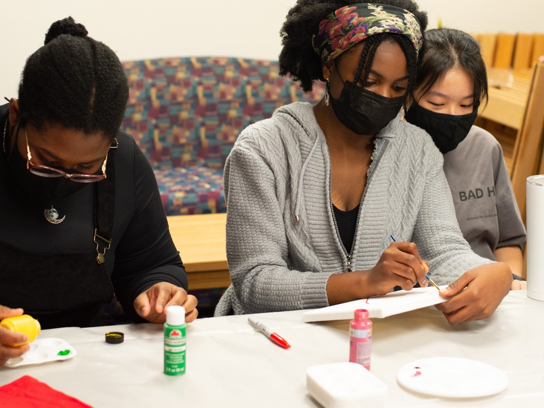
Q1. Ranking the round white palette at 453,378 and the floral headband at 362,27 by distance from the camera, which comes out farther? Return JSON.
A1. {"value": "floral headband"}

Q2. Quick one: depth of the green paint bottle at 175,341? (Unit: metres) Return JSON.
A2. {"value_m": 1.54}

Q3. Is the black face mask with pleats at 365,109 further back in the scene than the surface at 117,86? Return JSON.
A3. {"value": true}

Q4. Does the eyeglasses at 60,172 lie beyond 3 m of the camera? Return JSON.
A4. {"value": false}

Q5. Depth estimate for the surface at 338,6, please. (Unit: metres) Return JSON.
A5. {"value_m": 2.11}

